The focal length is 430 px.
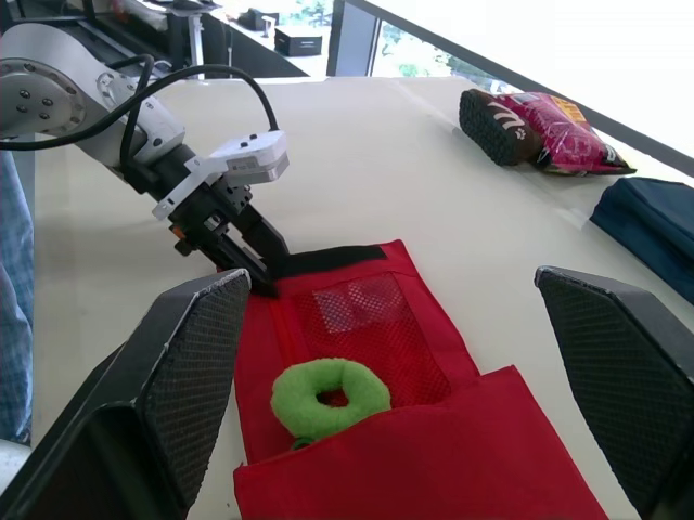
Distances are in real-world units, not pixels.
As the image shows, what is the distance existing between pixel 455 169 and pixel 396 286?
27.0 centimetres

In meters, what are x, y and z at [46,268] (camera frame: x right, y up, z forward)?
(-0.256, -0.006, 0.354)

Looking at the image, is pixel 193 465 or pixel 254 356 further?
pixel 254 356

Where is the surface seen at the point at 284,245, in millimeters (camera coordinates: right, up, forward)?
(-59, 14, 386)

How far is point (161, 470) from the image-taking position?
2.44 inches

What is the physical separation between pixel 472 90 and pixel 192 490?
0.68m

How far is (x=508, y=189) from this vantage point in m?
0.56

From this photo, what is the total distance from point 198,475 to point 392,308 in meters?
0.29

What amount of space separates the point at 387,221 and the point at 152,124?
0.24m

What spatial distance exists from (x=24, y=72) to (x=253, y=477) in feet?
0.92

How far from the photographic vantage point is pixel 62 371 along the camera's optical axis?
288 mm

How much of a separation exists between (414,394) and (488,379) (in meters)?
0.05

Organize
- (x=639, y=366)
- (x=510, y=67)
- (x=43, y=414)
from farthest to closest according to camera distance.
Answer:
(x=510, y=67), (x=43, y=414), (x=639, y=366)

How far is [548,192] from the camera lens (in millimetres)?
562

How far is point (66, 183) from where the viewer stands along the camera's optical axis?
1.449 feet

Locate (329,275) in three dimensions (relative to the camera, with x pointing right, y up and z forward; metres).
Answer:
(-0.019, -0.013, 0.377)

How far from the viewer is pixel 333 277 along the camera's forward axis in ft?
1.23

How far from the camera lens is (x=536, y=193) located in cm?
55.5

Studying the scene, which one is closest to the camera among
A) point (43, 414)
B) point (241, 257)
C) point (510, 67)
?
point (43, 414)

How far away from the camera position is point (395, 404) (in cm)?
28.4

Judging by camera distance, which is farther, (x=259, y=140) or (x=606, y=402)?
(x=259, y=140)

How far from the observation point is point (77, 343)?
0.30 metres

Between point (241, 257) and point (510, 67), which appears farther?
point (510, 67)
